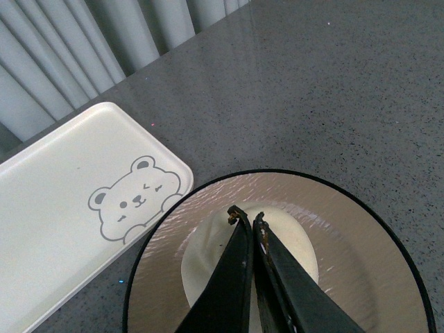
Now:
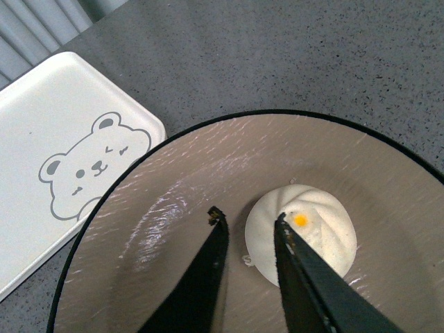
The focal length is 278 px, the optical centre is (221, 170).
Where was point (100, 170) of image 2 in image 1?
[140, 202]
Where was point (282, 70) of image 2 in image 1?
[281, 132]
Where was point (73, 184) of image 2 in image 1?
[117, 212]
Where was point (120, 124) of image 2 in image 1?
[154, 166]
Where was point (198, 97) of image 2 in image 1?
[216, 149]
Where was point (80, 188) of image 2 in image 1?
[124, 216]
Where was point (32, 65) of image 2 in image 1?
[74, 109]
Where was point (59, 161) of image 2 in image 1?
[104, 194]
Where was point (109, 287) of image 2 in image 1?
[161, 290]
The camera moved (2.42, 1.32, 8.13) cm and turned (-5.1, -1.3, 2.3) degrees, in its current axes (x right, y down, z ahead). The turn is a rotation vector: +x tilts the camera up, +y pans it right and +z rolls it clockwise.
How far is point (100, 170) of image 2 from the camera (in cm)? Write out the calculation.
Same point in image 1: (140, 202)
Lens distortion: small
With the camera's turn undone = (140, 202) rotated by (5.1, 1.3, -2.3) degrees = (148, 180)
Disparity in x = 148 - 100 = 48 px
Pixels from centre = 148 - 221 = -73 px
Depth = (focal length * move right - pixels from centre * move ahead) / disparity = (278 * 2.42 - (-73) * 8.13) / 48 = (672.76 - (-593.49)) / 48 = 1266.25 / 48 = 26.4 cm
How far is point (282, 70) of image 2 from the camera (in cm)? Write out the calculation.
Same point in image 1: (281, 132)
Lens distortion: small
With the camera's turn undone = (281, 132) rotated by (5.1, 1.3, -2.3) degrees = (287, 104)
Disparity in y = 104 - 70 = 34 px
Pixels from centre = 104 - 170 = -66 px
Depth = (focal length * move down - pixels from centre * move ahead) / disparity = (278 * 1.32 - (-66) * 8.13) / 34 = (366.96 - (-536.58)) / 34 = 903.54 / 34 = 26.6 cm
